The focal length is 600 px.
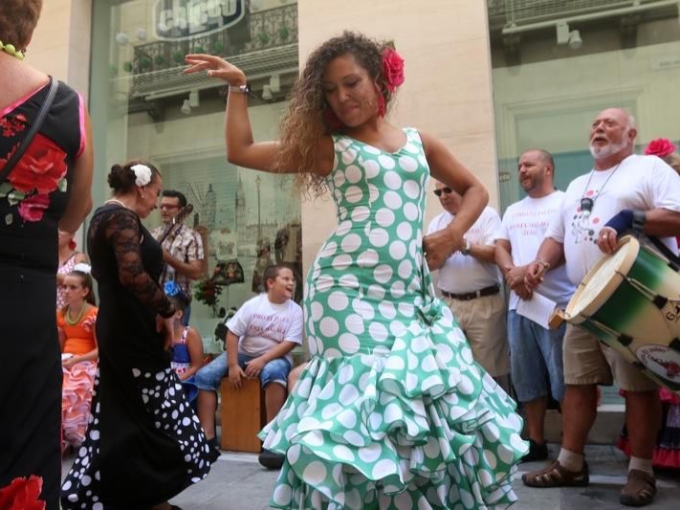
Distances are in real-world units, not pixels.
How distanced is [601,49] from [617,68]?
24 cm

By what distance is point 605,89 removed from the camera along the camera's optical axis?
18.5ft

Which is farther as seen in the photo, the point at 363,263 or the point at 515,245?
the point at 515,245

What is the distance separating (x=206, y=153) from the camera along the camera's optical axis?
7.32 meters

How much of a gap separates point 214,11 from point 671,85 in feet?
16.7

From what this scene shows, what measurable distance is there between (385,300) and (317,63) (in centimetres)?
94

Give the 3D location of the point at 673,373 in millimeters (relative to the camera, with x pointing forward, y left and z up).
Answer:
(2857, -1561, -555)

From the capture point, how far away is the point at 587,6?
18.8 ft

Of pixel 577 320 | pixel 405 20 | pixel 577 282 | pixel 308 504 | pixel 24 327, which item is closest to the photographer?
pixel 24 327

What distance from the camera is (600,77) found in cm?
567

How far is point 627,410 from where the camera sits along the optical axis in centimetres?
344

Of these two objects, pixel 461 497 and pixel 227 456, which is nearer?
pixel 461 497

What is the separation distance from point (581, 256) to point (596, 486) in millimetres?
1315

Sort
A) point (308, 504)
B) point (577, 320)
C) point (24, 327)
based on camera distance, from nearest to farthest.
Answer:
point (24, 327)
point (308, 504)
point (577, 320)

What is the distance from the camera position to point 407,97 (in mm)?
5491

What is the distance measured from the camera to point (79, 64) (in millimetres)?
7529

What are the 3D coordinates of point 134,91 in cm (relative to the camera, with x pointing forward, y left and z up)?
(779, 266, 212)

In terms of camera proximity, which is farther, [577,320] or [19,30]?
[577,320]

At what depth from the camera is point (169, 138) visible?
7582 mm

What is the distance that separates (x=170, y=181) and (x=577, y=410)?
557 cm

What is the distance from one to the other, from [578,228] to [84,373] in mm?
4051

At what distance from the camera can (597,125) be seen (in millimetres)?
3698

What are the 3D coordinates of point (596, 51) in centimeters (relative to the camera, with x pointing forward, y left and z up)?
(570, -240, 191)
